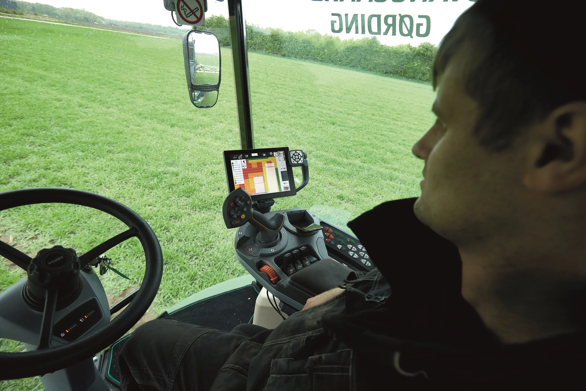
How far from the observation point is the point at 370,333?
54 centimetres

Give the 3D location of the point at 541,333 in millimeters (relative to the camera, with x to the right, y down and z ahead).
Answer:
(386, 214, 478)

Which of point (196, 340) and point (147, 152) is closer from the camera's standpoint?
point (196, 340)

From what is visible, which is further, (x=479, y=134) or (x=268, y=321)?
(x=268, y=321)

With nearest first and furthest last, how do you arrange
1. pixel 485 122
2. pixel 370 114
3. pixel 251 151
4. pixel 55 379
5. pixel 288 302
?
pixel 485 122 → pixel 55 379 → pixel 288 302 → pixel 251 151 → pixel 370 114

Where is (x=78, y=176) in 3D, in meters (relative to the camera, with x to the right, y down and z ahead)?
(-2.20, -0.20, 3.16)

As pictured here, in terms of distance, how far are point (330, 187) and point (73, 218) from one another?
7.84 ft

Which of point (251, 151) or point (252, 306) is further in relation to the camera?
point (252, 306)

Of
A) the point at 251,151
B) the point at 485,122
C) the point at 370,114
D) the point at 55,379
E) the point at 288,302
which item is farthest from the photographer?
the point at 370,114

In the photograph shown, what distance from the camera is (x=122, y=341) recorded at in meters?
1.71

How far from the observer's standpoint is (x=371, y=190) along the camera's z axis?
323cm

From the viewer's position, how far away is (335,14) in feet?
5.14

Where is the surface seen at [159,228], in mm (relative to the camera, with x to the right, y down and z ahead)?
(-1179, 290, 2719)

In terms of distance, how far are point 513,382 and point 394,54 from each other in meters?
1.78

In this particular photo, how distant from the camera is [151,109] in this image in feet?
15.9

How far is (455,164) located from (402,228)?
0.37m

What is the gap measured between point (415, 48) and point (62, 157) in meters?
3.64

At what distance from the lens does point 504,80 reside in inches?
15.6

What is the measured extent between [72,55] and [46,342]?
5378 mm

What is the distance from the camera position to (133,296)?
1.03 meters

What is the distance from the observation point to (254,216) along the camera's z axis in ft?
4.51

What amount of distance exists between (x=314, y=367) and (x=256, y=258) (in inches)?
31.9

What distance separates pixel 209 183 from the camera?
3430mm
